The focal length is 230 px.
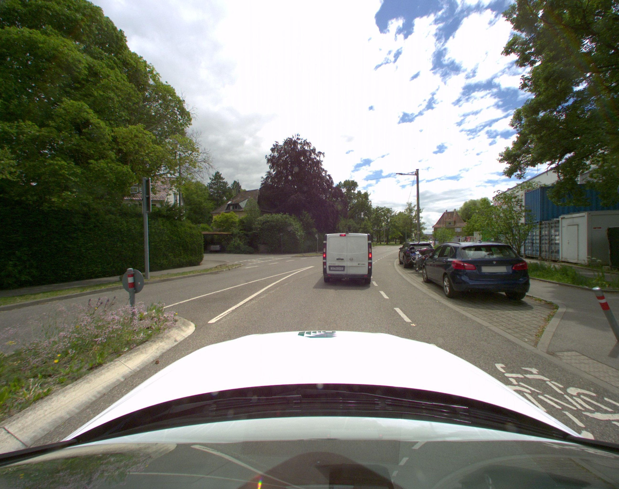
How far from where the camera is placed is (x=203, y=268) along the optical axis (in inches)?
610

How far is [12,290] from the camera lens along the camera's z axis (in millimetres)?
8682

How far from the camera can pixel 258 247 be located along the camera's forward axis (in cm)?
3222

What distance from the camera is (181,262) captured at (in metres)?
15.8

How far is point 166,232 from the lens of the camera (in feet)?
48.6

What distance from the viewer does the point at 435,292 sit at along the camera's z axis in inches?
283

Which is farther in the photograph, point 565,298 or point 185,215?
point 185,215

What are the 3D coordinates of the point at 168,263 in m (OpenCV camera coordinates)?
(-9.41, 1.34, 15.01)

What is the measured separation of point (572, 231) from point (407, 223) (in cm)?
1297

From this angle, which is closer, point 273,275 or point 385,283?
point 385,283

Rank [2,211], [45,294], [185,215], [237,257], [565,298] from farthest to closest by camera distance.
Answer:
[237,257]
[185,215]
[2,211]
[45,294]
[565,298]

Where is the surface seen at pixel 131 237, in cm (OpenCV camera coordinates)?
(-1020, -30, 1294)

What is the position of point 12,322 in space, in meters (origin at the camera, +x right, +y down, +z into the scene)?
(-6.33, 1.65, 4.86)

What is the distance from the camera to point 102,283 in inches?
394

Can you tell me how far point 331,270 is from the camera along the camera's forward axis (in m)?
8.64

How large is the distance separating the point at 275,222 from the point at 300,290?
26137 mm

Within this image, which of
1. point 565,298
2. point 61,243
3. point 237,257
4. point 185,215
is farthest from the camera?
point 237,257

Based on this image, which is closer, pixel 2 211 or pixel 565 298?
pixel 565 298

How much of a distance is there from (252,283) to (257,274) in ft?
9.17

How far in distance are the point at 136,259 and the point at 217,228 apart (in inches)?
924

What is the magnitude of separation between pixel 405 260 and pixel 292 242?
69.2ft

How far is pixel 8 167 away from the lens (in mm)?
6165

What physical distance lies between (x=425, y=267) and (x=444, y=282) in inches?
97.3
